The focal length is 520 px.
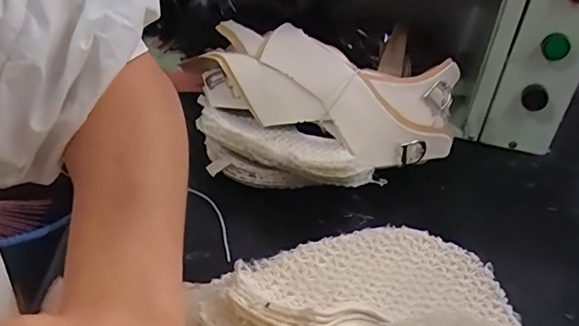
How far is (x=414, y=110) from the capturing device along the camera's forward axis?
543mm

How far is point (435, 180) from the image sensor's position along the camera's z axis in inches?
30.11

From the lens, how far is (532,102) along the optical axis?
0.644 m

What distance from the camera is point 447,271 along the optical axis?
40.7cm

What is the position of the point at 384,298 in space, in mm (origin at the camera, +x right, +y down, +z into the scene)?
(70, 101, 384)

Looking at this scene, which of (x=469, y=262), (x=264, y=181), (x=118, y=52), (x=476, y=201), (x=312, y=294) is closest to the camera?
(x=118, y=52)

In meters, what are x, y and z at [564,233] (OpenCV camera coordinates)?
(0.313, 0.080, 0.590)

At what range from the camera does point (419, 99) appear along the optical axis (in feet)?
1.787

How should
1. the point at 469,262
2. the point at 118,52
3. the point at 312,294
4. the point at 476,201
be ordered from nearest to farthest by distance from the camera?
the point at 118,52 → the point at 312,294 → the point at 469,262 → the point at 476,201

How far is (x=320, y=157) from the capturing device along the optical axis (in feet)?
1.670

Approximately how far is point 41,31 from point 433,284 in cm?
31.5

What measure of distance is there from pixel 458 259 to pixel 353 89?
215mm

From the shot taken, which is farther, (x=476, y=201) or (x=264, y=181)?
(x=476, y=201)

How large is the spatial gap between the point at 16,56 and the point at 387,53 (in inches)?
21.68

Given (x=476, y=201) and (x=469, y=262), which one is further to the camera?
(x=476, y=201)

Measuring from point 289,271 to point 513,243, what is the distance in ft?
1.331

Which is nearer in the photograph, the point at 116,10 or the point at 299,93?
the point at 116,10

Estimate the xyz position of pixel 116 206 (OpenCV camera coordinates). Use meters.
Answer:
(-0.088, 0.022, 0.261)

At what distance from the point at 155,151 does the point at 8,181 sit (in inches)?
4.22

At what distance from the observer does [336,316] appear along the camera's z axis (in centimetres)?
35.9

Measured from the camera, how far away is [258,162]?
0.520m

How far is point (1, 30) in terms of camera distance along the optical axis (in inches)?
10.26

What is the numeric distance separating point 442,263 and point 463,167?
1.096 ft
